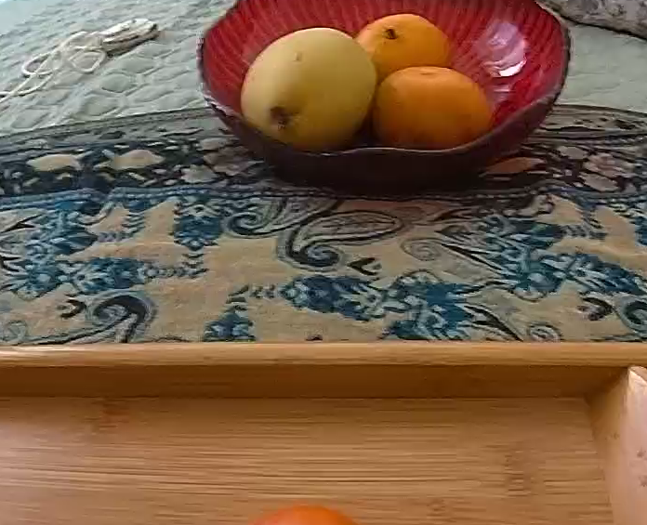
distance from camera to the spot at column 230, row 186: 38 cm
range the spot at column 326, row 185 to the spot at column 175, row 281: 11 cm
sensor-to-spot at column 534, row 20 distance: 40 cm
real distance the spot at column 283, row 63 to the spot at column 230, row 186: 7 cm
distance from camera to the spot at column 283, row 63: 36 cm
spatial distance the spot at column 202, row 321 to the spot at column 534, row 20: 28 cm
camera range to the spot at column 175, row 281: 30 cm
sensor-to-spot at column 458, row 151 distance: 34 cm
